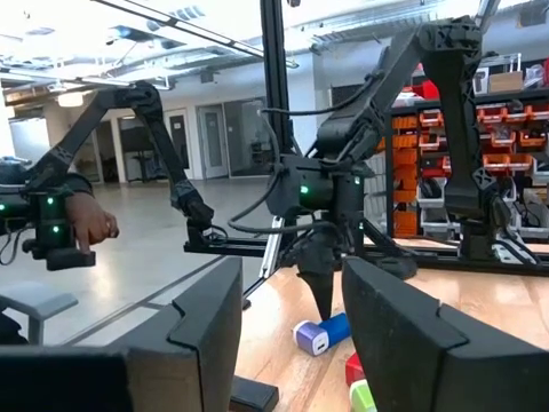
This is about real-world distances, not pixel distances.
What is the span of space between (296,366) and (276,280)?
267 millimetres

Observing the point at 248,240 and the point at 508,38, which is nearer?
the point at 248,240

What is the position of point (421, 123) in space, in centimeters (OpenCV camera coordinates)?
(94.7, -53.7, 242.6)

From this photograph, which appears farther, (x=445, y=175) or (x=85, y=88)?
(x=85, y=88)

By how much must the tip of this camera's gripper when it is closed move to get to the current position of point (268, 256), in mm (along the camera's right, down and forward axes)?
(-19, 83, 632)

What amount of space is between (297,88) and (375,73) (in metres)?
5.092

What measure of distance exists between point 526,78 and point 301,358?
7.032 feet

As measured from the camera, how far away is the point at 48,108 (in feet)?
17.550

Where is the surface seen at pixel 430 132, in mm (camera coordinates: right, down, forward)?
(989, -469, 2386)

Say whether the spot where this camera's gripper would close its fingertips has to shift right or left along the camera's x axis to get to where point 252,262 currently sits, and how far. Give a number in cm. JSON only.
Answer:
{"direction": "left", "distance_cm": 5.5}

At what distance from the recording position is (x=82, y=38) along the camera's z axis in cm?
505.1

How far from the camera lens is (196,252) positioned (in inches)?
36.14

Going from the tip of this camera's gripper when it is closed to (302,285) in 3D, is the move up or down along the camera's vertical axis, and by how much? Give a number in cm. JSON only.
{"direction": "down", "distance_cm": 12.4}

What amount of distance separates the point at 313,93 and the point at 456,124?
16.275 feet

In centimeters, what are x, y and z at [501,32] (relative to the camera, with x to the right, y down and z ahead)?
(267.7, -204.9, 445.1)

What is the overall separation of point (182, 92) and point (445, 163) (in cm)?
438.7

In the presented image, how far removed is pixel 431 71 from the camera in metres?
0.590

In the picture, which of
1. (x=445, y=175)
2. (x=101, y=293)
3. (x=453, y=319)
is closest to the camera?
(x=453, y=319)

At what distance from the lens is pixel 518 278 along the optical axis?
2.044ft

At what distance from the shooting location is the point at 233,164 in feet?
18.837

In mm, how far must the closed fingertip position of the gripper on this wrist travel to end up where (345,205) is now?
367

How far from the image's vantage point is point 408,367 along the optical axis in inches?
2.73

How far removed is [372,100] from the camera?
485 millimetres

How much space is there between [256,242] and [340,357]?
47.0 cm

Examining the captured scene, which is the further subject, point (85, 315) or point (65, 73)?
point (65, 73)

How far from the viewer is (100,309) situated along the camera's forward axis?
2663 mm

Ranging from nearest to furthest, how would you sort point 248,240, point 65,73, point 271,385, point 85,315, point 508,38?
point 271,385 < point 248,240 < point 85,315 < point 508,38 < point 65,73
